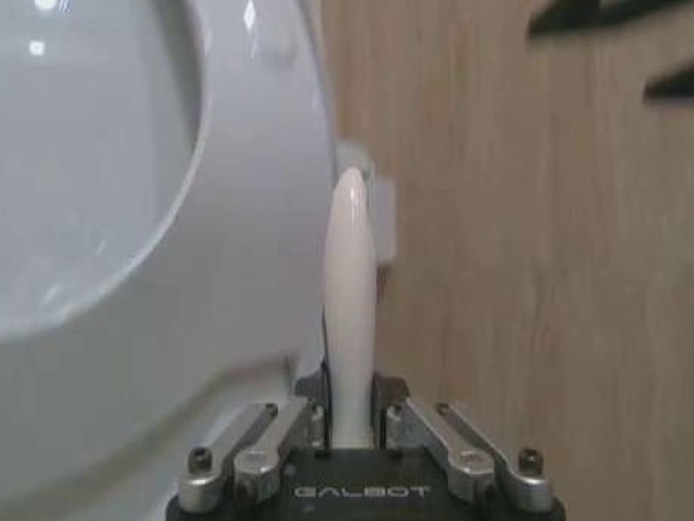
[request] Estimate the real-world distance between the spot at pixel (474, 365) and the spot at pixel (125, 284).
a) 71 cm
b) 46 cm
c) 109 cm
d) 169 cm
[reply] b
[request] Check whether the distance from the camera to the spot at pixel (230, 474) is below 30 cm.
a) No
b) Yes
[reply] b
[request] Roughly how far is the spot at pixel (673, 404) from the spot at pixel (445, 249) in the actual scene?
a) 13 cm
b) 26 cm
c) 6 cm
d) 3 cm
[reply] b
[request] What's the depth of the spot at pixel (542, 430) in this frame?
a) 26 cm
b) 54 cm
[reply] b
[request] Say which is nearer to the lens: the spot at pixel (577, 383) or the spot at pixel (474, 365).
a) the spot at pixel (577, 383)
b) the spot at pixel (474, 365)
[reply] a
